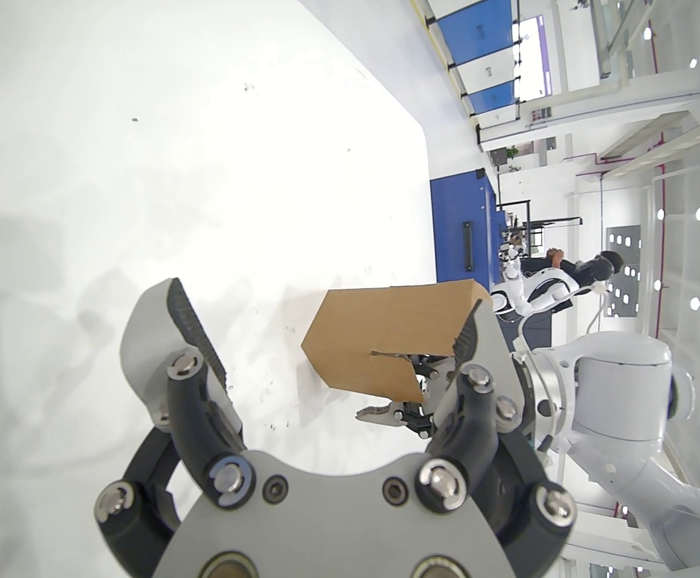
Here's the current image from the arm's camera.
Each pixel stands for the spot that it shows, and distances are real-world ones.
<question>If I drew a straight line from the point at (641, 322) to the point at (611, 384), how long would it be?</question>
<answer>289.8 in</answer>
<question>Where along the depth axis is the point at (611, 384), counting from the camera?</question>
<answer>9.1 in</answer>
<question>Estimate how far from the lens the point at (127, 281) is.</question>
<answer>6.1 in</answer>
